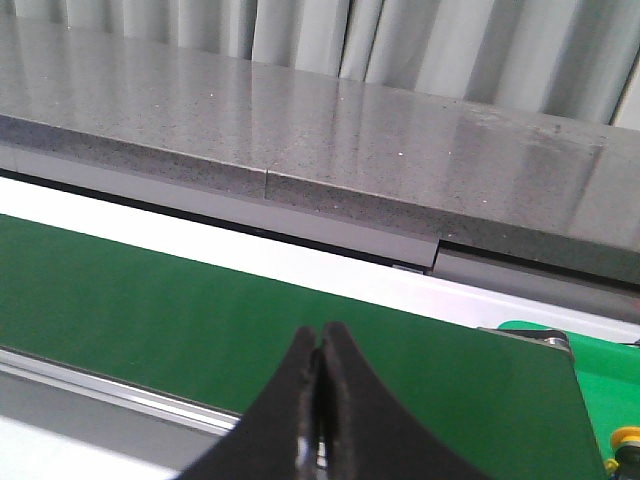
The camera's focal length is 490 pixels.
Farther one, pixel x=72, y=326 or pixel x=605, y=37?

pixel x=605, y=37

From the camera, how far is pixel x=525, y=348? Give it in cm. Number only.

40.7

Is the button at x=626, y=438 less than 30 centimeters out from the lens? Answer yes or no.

no

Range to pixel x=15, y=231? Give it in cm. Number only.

46.1

